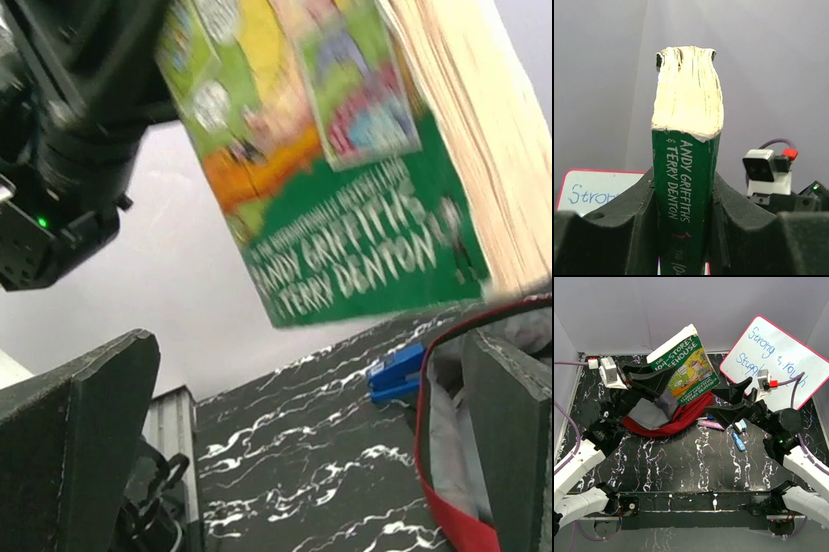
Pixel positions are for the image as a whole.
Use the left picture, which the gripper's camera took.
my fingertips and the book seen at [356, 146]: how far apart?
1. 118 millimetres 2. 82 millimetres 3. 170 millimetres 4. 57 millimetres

4.

